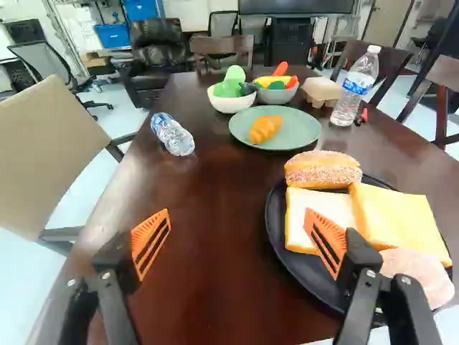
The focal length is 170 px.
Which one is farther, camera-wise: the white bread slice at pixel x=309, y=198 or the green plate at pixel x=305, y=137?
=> the green plate
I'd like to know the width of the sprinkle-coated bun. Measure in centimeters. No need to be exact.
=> 7 centimeters
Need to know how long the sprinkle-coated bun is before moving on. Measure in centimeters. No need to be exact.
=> 13 centimeters
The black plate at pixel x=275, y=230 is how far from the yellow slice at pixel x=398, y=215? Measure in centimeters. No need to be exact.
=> 17 centimeters
